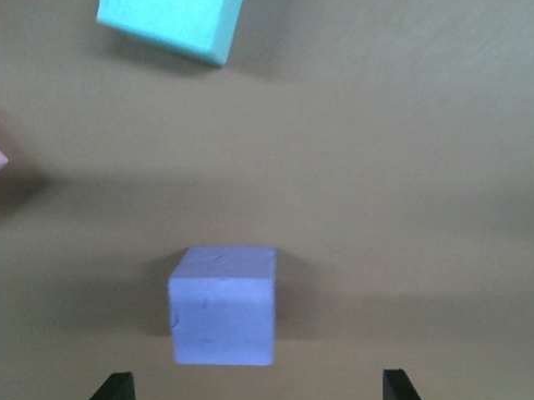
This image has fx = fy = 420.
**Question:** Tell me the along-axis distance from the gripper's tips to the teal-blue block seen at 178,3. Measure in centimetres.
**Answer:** That'd be 5.2 centimetres.

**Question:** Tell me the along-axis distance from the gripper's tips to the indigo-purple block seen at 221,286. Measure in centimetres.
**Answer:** That'd be 7.3 centimetres.

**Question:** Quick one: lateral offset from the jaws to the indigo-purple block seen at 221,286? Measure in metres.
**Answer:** Approximately 0.025 metres left.

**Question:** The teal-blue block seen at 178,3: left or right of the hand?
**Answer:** I'm going with left.

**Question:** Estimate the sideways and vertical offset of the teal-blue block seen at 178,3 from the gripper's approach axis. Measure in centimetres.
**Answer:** The gripper should go 4.0 centimetres left and 15.8 centimetres up.

